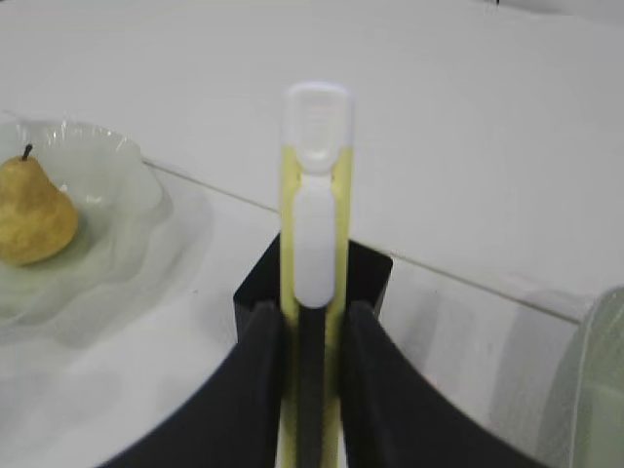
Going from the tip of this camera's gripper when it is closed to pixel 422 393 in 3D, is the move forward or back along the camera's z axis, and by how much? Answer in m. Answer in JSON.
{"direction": "back", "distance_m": 0.043}

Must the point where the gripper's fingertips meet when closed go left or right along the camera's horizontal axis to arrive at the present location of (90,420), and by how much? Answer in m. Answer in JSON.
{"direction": "left", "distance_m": 0.149}

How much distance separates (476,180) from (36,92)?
534mm

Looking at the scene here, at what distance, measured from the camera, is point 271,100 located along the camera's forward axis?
1.959 ft

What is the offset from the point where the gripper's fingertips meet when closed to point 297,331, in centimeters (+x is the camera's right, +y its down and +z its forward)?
(-0.3, 0.1, -1.2)

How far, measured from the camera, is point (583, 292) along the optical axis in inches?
16.05

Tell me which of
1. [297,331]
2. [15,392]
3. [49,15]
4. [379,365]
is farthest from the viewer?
[49,15]

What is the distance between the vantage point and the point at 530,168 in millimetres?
520

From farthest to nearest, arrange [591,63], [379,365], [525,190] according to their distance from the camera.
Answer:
[591,63] > [525,190] > [379,365]

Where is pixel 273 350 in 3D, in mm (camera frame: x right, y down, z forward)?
(-8, 26, 92)

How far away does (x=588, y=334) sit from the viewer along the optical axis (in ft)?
0.895

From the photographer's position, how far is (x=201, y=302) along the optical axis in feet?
1.280

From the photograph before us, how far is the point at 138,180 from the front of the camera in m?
0.422

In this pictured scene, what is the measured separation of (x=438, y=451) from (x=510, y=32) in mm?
790

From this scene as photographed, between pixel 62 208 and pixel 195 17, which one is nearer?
pixel 62 208

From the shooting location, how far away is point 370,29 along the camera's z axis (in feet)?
2.392

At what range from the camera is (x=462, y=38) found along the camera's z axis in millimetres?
717

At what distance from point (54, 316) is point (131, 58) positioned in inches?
15.91

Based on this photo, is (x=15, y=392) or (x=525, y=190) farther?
(x=525, y=190)

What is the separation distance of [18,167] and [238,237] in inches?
7.18

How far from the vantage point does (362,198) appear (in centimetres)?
48.3

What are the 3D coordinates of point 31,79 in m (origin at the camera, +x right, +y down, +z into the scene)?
(-0.360, -0.174, 0.614)

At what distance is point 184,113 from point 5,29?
357mm

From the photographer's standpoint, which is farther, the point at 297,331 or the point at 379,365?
the point at 297,331

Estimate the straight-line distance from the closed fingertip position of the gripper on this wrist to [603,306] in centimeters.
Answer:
25.5

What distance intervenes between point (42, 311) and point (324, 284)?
35.7 cm

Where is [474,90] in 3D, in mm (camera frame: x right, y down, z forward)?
(207, -163, 623)
